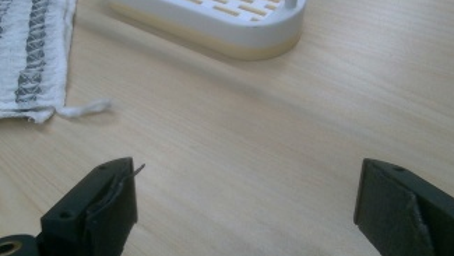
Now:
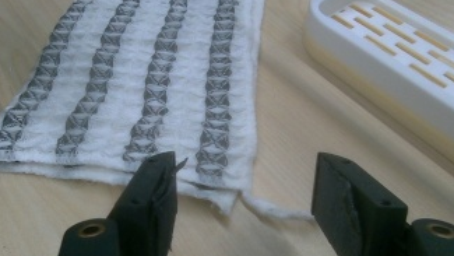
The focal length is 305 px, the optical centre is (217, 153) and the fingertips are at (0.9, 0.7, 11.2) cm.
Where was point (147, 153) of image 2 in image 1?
out of view
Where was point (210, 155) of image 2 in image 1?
[28, 90]
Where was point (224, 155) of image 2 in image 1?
[38, 87]
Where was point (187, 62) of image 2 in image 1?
[11, 37]
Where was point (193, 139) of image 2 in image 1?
[13, 83]
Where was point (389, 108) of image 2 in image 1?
[169, 28]
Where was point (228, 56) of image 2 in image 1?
[43, 24]
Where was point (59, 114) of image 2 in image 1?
out of view
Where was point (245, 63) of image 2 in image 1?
[58, 26]
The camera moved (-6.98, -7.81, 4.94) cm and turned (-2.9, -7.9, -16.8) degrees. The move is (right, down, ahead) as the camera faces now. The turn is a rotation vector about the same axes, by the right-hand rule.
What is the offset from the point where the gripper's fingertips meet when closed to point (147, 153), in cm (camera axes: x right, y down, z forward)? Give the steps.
Match in image 1: out of view, so can't triangulate
Estimated depth ≈ 14.6 cm
Right of the camera = (x − centre x) × depth / focal length = (147 − 217) × 14.6 / 305 = -3.4 cm
Down from the camera = (y − centre y) × depth / focal length = (153 − 153) × 14.6 / 305 = 0.0 cm
From the fingertips = (right, down, depth) − fingertips = (-3.4, 0.0, 14.6) − (0.9, 0.7, 11.2) = (-4.3, -0.7, 3.4) cm
If I closed now, would that point be between the fingertips? no
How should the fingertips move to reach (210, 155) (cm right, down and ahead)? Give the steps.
Match in image 1: (28, 90)
Lens distortion: small
Without the rotation = (28, 90) rotated by (2.9, 7.9, 16.8) degrees = (105, 35)
Shift in y = 35 − 155 = -120 px
Pixels from centre = 35 − 153 = -118 px
Depth = (focal length × move down − pixels from centre × move ahead) / shift = (305 × (-7.81) − (-118) × 4.94) / (-120) = (-2382.05 − (-582.92)) / (-120) = -1799.13 / (-120) = 15.0 cm
Right of the camera = (x − centre x) × depth / focal length = (210 − 217) × 15.0 / 305 = -0.3 cm
Down from the camera = (y − centre y) × depth / focal length = (155 − 153) × 15.0 / 305 = 0.1 cm
From the fingertips = (right, down, depth) − fingertips = (-0.3, 0.1, 15.0) − (0.9, 0.7, 11.2) = (-1.2, -0.6, 3.8) cm
If I closed now, would that point be between the fingertips? no
